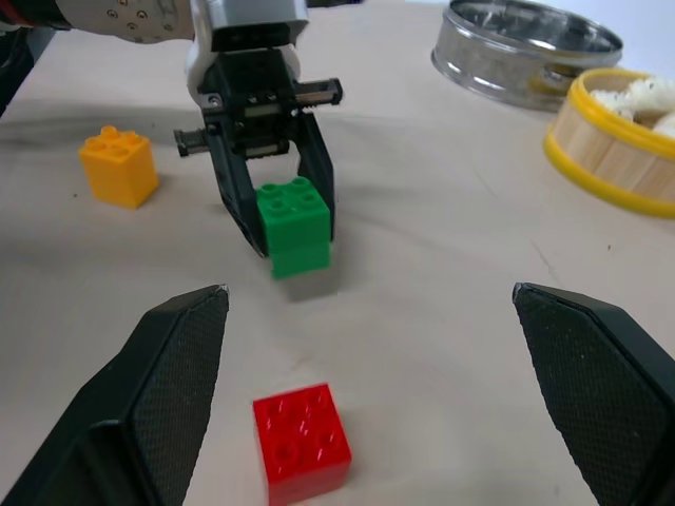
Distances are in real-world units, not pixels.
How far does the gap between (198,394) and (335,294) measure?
6.38 inches

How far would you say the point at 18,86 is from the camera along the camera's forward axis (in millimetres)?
385

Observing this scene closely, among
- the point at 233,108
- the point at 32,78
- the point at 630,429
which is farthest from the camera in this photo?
the point at 32,78

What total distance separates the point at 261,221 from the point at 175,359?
14.3cm

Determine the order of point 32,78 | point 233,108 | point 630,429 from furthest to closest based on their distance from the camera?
point 32,78, point 233,108, point 630,429

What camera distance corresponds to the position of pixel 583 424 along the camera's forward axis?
7.5 centimetres

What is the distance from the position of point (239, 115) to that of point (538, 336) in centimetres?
17.6

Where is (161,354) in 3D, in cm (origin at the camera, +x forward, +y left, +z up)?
(6.6, 2.7, -1.7)

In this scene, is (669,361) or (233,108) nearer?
(669,361)

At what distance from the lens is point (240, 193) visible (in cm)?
20.9

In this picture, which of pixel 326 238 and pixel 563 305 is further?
pixel 326 238

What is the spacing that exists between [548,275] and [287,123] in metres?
0.20

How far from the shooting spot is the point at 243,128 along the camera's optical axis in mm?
221

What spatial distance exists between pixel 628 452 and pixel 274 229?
15.6 centimetres

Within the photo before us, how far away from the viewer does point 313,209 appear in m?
0.20

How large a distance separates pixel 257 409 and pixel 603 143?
1.199 feet

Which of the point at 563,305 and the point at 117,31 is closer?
the point at 563,305

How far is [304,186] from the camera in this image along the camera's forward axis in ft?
0.69

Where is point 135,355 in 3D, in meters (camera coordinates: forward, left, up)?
(0.066, 0.031, -0.017)

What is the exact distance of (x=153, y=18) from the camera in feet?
0.81

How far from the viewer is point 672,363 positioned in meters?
0.06

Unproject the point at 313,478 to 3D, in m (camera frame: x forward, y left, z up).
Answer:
(0.150, 0.006, -0.083)

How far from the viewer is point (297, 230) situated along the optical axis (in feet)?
0.66
